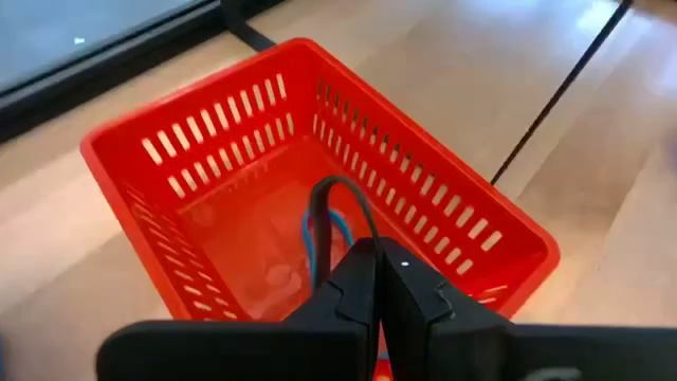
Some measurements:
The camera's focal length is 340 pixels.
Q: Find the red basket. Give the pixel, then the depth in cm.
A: (x=249, y=212), 18.1 centimeters
